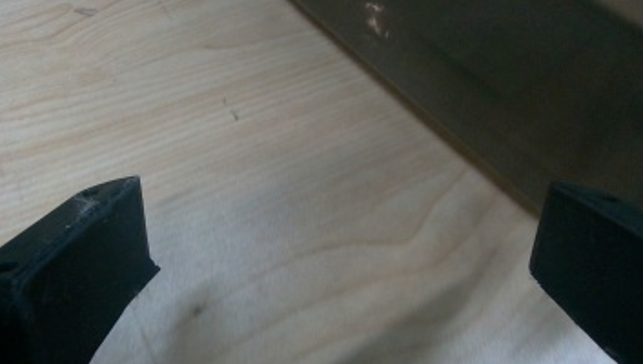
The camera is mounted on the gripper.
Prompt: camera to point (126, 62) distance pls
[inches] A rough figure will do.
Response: 6 inches

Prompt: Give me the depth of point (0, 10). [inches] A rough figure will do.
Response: 7 inches

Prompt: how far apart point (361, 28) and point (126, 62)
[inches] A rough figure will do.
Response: 4 inches

